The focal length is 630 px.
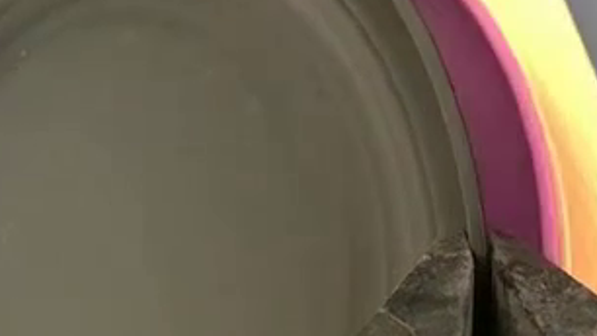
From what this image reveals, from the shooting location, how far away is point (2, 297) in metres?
0.169

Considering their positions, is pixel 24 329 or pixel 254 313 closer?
pixel 254 313

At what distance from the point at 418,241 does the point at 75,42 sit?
9.4 cm

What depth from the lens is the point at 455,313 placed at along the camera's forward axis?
7.2cm

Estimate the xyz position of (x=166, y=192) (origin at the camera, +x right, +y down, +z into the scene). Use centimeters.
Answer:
(-2.8, 0.5, 14.9)

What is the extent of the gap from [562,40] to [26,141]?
13.4cm

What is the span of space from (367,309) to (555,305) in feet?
0.193

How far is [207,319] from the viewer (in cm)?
14.4

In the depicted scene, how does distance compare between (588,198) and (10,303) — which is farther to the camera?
(10,303)

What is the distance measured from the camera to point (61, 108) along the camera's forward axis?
16.1 centimetres

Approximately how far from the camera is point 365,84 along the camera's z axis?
12.4 cm

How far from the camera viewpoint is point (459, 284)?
0.080 meters

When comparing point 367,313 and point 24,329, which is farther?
point 24,329

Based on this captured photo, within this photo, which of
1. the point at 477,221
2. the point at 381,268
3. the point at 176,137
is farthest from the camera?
the point at 176,137

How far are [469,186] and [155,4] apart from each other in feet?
0.279

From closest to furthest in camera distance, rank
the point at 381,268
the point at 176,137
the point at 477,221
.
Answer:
the point at 477,221, the point at 381,268, the point at 176,137

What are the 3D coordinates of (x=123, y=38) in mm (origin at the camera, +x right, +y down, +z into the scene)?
(-38, -29, 153)

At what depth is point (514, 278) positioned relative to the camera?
0.081 m

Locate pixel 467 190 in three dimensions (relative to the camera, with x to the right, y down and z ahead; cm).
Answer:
(2.8, 0.4, 10.1)

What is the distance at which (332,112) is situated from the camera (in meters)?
0.130

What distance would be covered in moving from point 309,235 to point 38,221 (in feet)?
0.229

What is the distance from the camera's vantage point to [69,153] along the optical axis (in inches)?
6.32
